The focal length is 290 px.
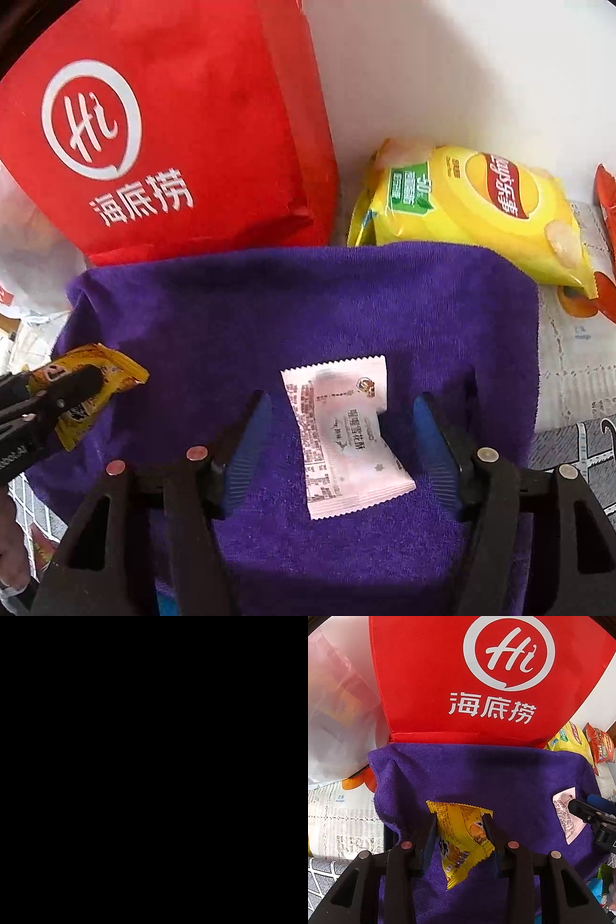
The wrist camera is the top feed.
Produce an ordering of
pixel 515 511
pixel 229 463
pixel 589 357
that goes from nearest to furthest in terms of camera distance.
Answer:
pixel 515 511, pixel 229 463, pixel 589 357

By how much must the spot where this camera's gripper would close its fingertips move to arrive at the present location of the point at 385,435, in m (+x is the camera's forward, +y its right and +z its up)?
(0.007, 0.022, -0.022)

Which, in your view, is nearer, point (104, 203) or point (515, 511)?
point (515, 511)

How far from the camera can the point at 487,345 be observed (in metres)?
0.126

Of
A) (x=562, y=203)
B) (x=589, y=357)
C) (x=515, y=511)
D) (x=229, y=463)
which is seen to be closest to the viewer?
(x=515, y=511)

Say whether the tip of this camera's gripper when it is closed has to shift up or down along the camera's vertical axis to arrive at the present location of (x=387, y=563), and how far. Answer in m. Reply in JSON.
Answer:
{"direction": "down", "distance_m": 0.083}

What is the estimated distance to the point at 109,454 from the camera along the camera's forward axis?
0.160 m

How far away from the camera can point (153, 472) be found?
71 millimetres

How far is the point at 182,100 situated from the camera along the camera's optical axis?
96 mm

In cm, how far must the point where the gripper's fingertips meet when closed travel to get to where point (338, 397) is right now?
0.9

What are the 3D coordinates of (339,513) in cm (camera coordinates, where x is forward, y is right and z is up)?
(11.5, 1.2, -9.9)

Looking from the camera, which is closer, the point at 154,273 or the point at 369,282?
the point at 369,282

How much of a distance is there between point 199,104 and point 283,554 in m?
0.219

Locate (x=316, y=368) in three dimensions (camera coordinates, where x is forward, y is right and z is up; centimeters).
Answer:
(14.6, 0.4, -3.0)

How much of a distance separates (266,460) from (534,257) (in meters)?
0.204

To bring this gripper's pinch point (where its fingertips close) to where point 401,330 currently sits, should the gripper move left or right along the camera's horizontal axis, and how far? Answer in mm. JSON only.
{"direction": "right", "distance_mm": 36}

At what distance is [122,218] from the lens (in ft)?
0.559

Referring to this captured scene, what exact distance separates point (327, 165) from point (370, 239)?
0.228ft

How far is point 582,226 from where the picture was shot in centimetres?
18.0

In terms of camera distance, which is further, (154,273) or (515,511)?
(154,273)

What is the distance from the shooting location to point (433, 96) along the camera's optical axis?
16.5 cm

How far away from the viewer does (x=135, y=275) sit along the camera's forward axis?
0.206m

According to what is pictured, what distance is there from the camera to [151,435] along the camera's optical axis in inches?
6.40

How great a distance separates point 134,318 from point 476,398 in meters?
0.250

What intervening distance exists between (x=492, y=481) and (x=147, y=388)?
206 millimetres

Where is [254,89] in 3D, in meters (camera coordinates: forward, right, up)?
(0.093, -0.025, 0.088)

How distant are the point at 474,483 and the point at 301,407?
0.094 m
